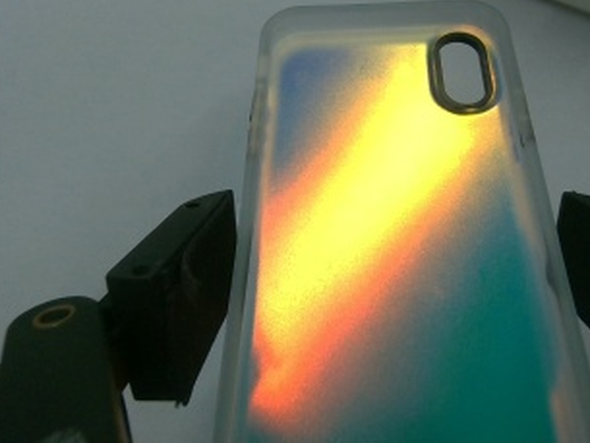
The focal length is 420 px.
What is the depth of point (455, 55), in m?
0.12
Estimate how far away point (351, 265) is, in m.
0.09
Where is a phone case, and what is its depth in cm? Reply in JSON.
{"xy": [405, 341], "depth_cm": 7.9}
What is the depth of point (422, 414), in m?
0.07
